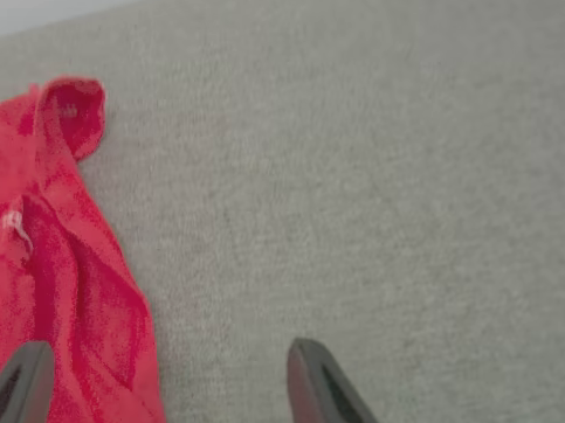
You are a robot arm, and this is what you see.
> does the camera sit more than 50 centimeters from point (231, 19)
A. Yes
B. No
B.
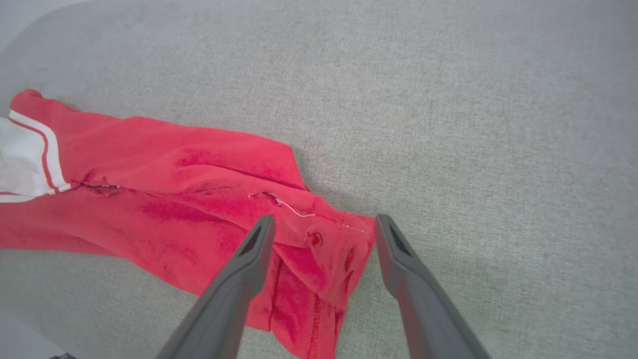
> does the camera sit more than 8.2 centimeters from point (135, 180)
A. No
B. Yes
B.
